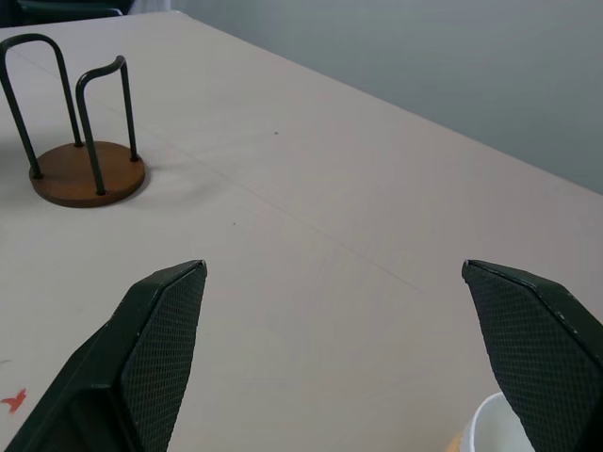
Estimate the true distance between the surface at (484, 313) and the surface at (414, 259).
28.6 cm
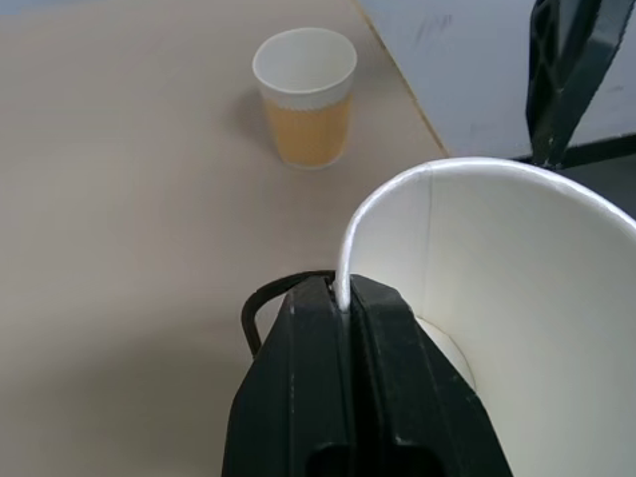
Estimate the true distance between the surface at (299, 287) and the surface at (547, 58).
9.5 cm
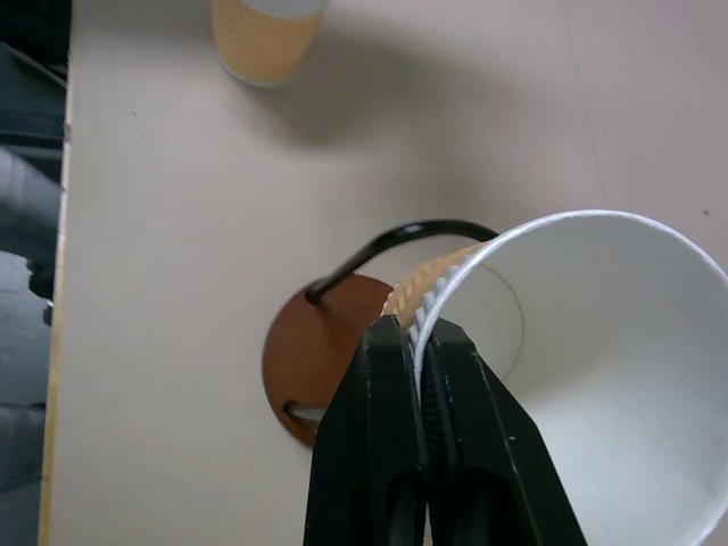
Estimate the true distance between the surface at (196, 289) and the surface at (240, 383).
5.8 cm
